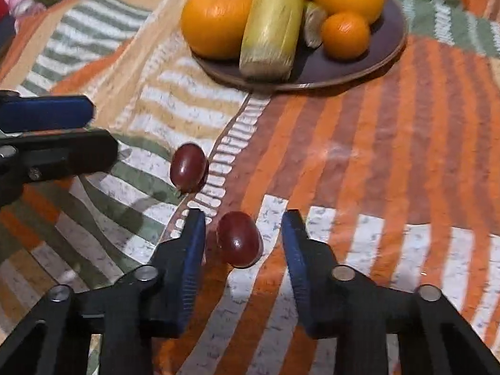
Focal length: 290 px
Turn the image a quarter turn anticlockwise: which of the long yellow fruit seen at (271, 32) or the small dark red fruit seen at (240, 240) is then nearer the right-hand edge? the small dark red fruit
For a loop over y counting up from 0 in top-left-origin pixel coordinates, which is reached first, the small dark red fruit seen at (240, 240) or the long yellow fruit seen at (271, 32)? the long yellow fruit
